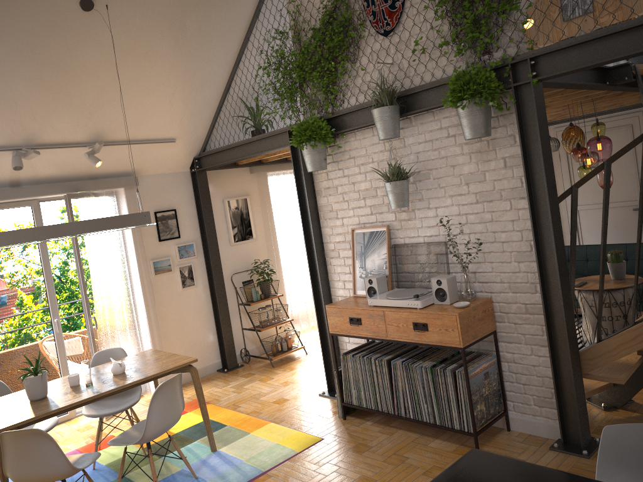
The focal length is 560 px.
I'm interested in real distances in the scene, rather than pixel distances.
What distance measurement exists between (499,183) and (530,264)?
0.58 metres

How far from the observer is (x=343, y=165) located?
15.8ft

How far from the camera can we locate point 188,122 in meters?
5.91

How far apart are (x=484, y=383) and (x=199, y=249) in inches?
149

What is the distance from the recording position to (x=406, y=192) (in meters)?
4.14

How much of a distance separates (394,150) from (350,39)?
3.17ft

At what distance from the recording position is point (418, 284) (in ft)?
14.3

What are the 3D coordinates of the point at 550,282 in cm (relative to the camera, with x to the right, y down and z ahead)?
(147, 42, 357)

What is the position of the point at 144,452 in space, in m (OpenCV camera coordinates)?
(-1.42, 1.88, 4.44)

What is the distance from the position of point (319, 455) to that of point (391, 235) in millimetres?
1756

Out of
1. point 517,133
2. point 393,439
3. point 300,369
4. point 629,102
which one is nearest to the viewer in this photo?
point 517,133

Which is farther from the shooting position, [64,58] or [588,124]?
[588,124]

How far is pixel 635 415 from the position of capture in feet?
12.7

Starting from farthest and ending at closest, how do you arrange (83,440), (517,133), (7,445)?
1. (83,440)
2. (517,133)
3. (7,445)

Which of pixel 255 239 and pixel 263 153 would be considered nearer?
pixel 263 153

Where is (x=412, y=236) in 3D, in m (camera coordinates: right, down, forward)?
(0.71, 0.15, 4.37)

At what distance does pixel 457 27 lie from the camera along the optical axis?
12.6 feet

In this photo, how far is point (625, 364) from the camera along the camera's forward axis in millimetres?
3709

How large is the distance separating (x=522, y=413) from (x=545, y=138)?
6.26 ft

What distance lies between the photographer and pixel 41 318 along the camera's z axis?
5536mm

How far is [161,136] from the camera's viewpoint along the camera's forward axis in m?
5.84

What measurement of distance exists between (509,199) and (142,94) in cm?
351

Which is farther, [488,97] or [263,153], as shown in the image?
[263,153]
